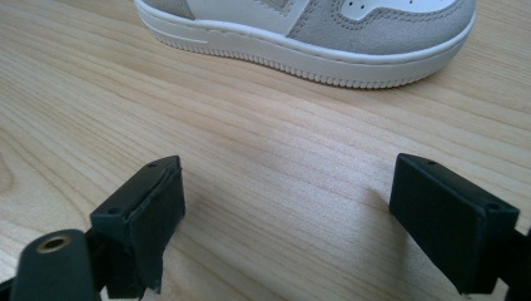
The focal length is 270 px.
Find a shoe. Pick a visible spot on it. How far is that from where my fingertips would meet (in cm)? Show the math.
Where the fingertips would meet: pixel (286, 171), depth ~ 11.2 cm
Shoe: pixel (373, 44), depth ~ 11.3 cm
Ahead = object depth - fingertip depth = 11.3 - 11.2 = 0.1 cm
Right of the fingertips ~ 3.7 cm
Down from the fingertips ~ -5.3 cm
Straight-line distance = sqrt(ahead**2 + right**2 + down**2) = sqrt(0.1**2 + 3.7**2 + (-5.3)**2) = 6.5 cm
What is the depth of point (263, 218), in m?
0.10
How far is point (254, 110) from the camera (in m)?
0.13
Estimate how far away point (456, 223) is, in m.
0.06
